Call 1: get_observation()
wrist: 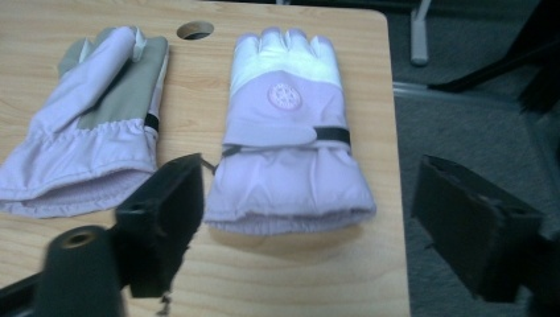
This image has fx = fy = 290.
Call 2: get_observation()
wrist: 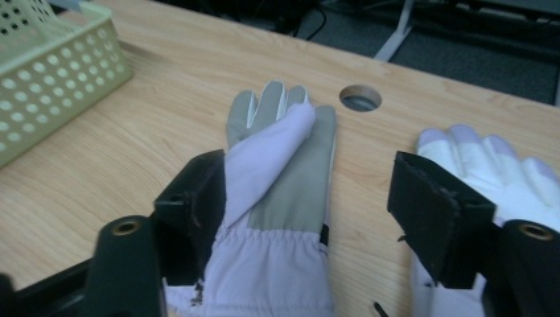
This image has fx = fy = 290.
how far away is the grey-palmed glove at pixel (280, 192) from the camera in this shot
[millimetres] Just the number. 233
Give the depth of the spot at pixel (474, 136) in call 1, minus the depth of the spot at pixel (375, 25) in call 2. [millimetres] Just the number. -583
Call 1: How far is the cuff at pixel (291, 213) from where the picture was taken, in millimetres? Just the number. 180
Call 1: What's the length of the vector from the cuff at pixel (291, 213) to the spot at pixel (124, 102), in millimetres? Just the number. 182
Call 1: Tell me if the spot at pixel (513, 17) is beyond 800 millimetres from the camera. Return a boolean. True
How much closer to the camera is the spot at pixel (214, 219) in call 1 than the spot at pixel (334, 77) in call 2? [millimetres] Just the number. 177
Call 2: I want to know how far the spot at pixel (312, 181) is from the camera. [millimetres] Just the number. 238
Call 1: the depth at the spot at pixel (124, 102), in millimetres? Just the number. 253
